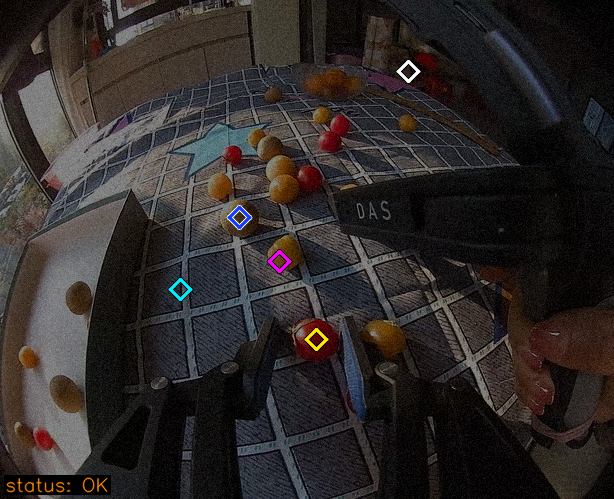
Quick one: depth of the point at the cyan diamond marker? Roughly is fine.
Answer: 14 cm
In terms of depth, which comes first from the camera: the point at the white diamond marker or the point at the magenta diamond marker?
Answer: the point at the magenta diamond marker
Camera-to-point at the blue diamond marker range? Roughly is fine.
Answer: 15 cm
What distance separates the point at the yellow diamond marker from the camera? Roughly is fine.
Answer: 11 cm
